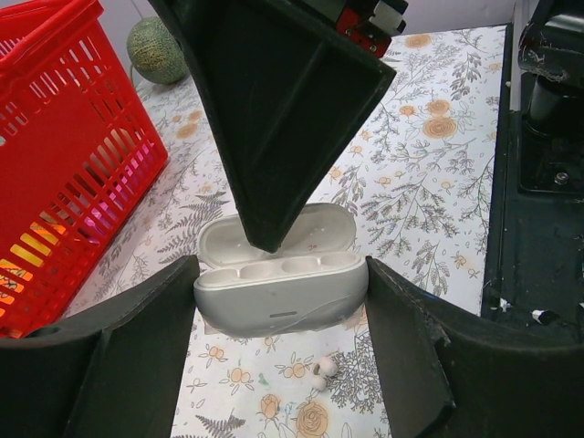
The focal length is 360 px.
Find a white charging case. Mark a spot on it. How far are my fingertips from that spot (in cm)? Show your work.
Where the fingertips would meet: at (281, 265), depth ≈ 14.9 cm
White charging case: at (308, 286), depth ≈ 12.7 cm
Ahead = object depth − fingertip depth = 12.7 − 14.9 = -2.2 cm
Right of the fingertips ≈ 1.0 cm
Down from the fingertips ≈ 0.5 cm
Distance = √(ahead² + right² + down²) = √((-2.2)² + 1.0² + 0.5²) = 2.5 cm
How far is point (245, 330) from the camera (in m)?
0.133
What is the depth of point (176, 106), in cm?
68.2
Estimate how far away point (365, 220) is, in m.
0.398
